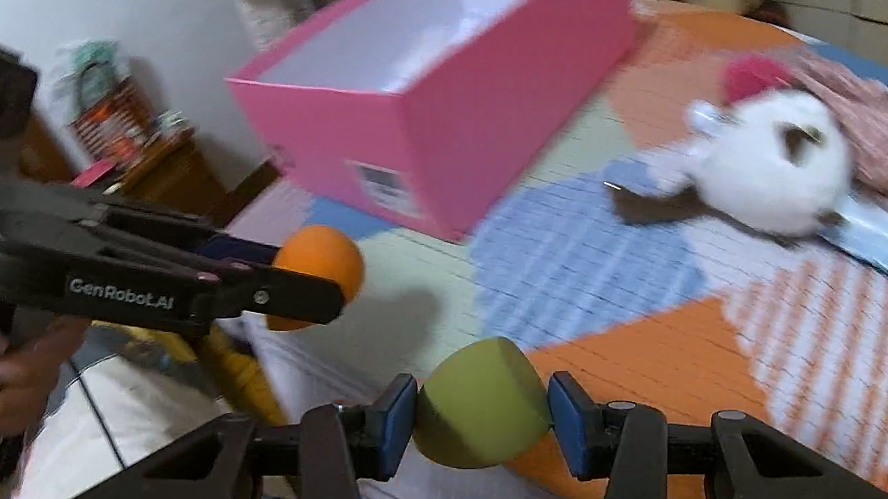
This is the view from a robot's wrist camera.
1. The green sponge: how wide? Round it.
The green sponge: about 4 centimeters.
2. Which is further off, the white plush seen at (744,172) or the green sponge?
The white plush is deeper.
